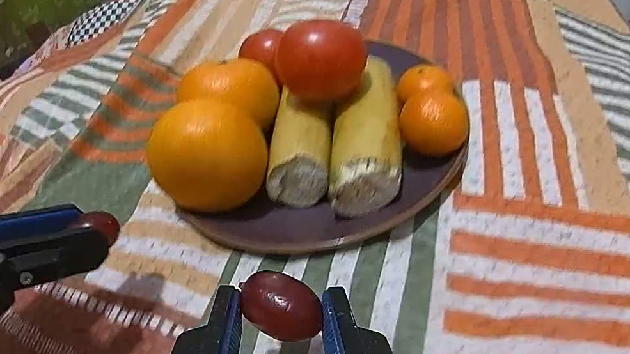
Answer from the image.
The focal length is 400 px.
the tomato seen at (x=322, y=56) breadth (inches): 1.9
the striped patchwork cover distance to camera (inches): 5.9
